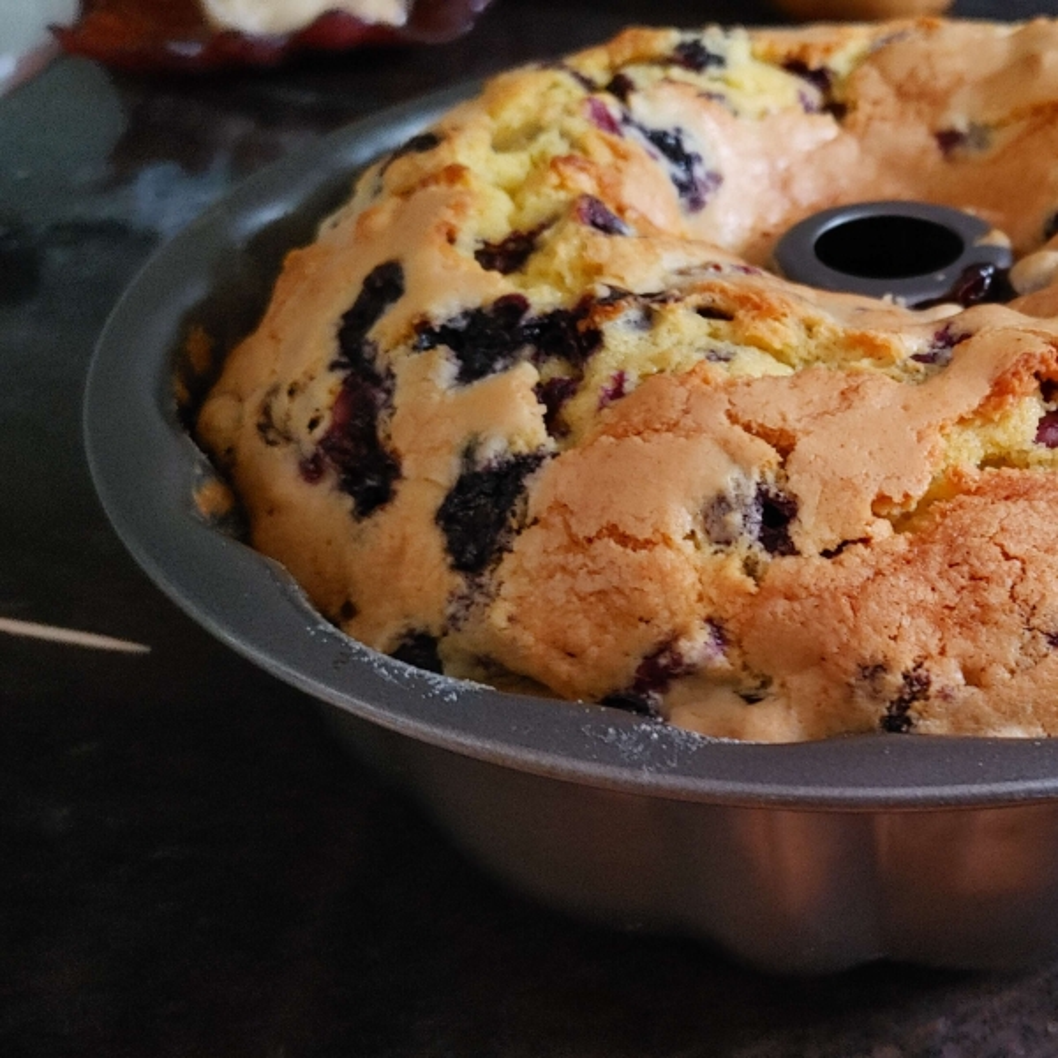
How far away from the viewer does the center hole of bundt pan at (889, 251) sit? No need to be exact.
0.37 m.
